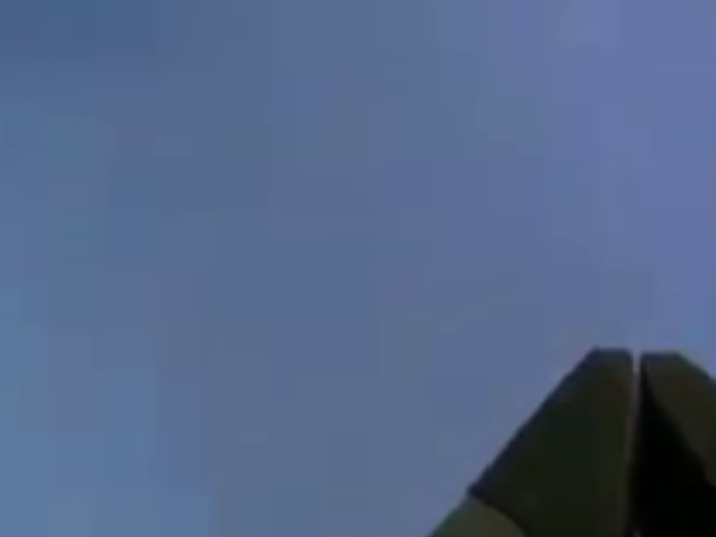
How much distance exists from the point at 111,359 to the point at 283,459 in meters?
0.047

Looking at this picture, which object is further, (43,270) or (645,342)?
(43,270)

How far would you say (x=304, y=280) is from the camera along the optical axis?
0.252 m

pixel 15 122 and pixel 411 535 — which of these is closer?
pixel 411 535

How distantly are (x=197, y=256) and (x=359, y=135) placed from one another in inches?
1.79

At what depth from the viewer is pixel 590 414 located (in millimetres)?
88

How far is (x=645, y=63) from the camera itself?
0.777 ft

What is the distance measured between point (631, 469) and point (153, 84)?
213 millimetres

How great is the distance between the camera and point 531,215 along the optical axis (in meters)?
0.239

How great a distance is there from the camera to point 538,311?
235mm

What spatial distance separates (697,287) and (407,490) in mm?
74

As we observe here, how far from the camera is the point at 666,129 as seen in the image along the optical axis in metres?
0.233

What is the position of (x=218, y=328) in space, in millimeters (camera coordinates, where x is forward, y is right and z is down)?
(257, -30, 13)

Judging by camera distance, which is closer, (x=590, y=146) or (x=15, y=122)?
(x=590, y=146)

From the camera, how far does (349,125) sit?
0.839 feet

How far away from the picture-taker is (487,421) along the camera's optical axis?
0.234 metres

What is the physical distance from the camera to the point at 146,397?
0.259 m

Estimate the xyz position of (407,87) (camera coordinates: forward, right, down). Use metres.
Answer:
(0.253, 0.012, -0.041)

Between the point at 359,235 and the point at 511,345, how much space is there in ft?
0.138

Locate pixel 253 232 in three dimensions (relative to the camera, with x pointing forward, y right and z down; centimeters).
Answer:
(25.8, -2.2, -0.8)

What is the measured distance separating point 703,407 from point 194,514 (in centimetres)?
17.9
